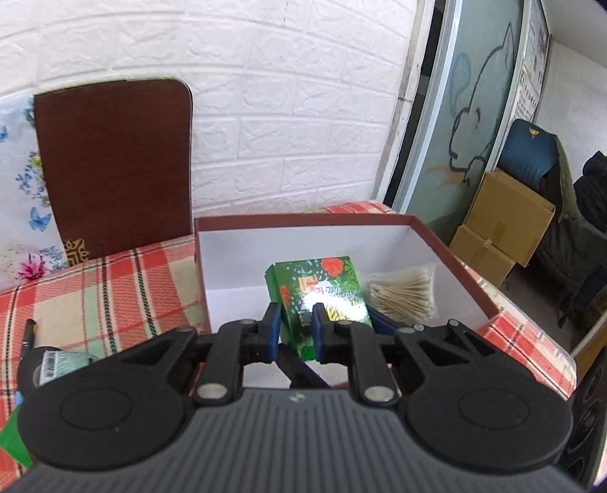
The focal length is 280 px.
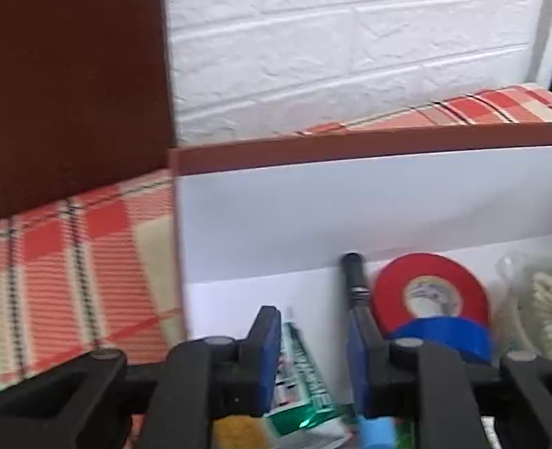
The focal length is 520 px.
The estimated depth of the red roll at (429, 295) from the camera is 0.295 m.
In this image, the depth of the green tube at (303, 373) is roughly 0.234 m.
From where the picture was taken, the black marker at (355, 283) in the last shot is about 0.302 m away.
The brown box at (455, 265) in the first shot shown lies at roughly 0.302 m from the camera.
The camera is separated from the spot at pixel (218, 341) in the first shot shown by 0.085 m.
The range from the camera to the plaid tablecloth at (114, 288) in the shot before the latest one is 0.298 m.
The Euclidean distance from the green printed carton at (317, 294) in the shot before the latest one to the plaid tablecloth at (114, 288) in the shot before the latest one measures 0.275 m.
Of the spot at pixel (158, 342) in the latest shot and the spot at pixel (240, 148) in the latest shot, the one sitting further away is the spot at pixel (158, 342) in the latest shot.
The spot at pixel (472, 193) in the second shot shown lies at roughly 0.303 m from the camera.
